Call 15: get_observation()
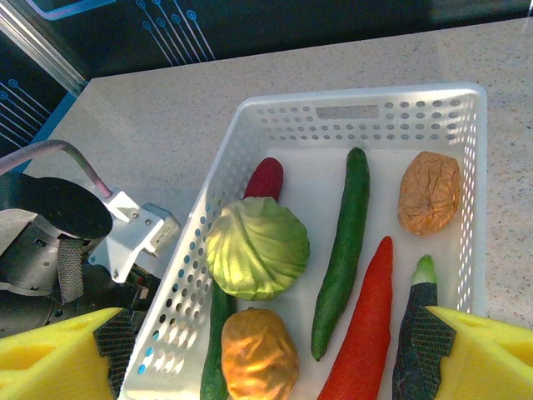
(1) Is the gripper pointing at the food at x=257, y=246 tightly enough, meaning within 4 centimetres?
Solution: No.
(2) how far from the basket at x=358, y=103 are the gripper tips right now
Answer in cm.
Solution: 30.0
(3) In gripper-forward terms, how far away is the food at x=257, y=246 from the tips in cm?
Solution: 17.0
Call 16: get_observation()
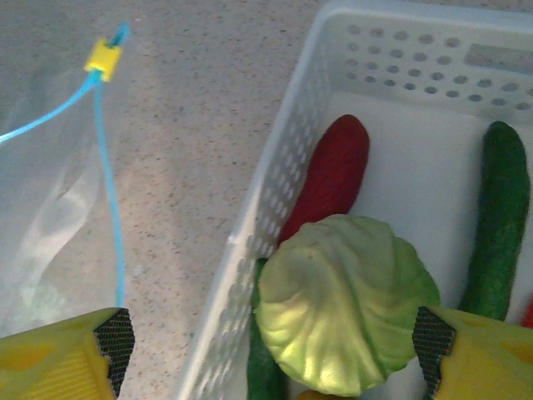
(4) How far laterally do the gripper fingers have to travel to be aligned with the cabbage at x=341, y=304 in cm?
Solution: right by 3.2
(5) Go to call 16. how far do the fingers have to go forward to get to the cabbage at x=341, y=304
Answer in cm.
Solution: 4.4
